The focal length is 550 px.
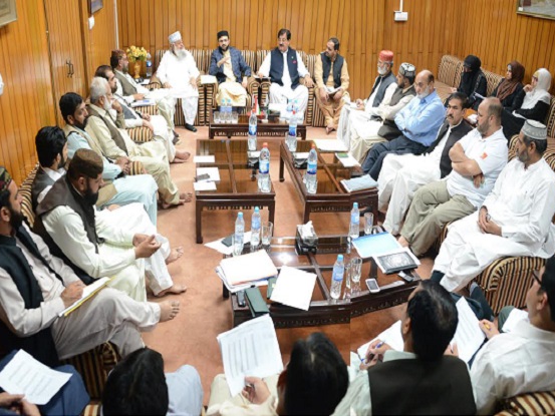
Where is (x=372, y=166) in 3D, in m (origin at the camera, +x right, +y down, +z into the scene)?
(1.03, -0.44, 5.93)

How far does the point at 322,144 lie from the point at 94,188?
3.07 m

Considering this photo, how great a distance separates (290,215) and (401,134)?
1704mm

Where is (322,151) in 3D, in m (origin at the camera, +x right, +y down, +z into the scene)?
(0.47, -0.59, 5.76)

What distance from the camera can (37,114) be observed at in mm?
4291

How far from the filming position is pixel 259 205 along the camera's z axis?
4728mm

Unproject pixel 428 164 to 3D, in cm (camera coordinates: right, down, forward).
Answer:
(143, -41, 526)

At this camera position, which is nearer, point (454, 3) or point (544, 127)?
point (544, 127)

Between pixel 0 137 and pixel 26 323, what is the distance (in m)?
1.49

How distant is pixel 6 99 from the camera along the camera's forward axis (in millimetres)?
3629

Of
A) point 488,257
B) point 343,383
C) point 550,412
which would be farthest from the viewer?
point 488,257

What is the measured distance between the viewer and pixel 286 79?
835 centimetres

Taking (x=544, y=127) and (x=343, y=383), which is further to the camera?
(x=544, y=127)

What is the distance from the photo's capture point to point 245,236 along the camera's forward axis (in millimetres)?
3953

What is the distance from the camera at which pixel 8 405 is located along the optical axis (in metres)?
2.19

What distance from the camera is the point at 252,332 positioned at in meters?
2.82

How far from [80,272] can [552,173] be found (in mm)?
3236

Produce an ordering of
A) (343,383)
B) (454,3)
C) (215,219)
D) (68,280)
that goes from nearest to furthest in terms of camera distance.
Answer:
(343,383) < (68,280) < (215,219) < (454,3)

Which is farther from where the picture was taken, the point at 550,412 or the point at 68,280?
the point at 68,280

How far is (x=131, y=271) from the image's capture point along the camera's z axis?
346 cm

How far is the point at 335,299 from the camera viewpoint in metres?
3.35

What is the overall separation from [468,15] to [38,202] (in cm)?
771

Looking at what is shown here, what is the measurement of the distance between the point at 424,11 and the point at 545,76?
10.1 feet
